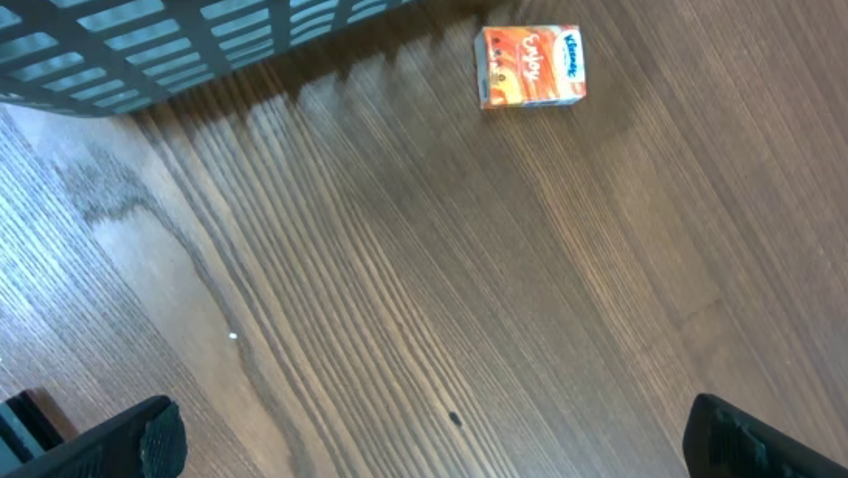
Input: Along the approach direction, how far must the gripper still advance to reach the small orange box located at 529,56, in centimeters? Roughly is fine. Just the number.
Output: 30
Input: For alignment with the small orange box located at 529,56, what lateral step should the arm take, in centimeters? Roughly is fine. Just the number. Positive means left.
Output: -6
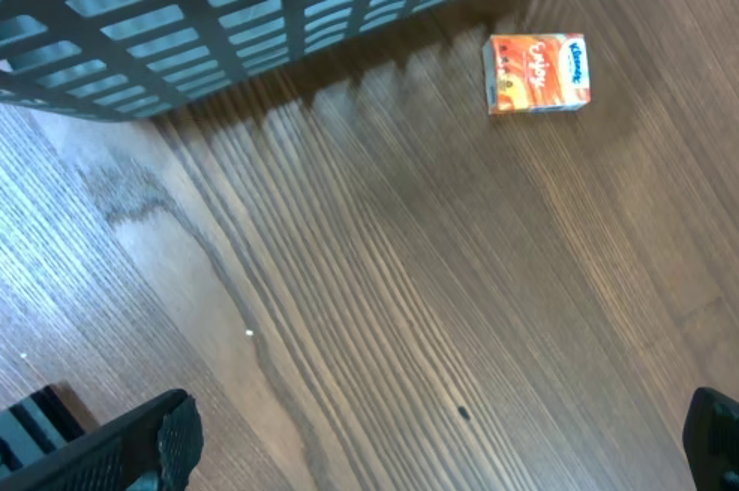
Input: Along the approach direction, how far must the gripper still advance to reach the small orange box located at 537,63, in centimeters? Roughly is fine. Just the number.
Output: 30
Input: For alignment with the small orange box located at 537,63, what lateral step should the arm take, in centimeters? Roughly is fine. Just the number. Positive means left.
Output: -7
